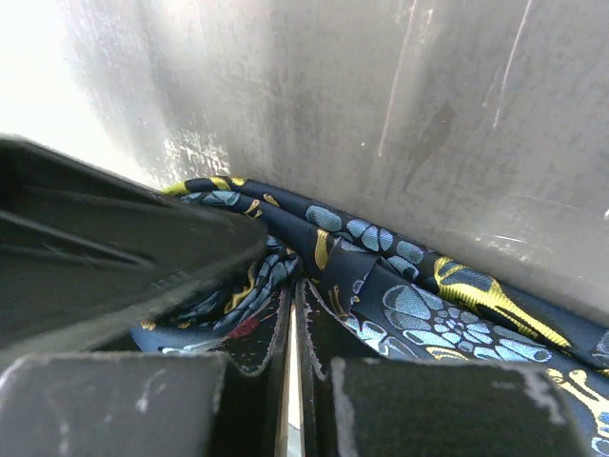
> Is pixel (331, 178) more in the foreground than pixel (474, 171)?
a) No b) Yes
a) No
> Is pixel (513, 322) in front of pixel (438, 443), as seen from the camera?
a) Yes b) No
b) No
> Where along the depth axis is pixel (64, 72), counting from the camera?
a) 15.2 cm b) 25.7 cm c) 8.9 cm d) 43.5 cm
a) 15.2 cm
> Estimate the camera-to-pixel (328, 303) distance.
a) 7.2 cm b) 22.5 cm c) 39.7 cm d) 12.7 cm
d) 12.7 cm
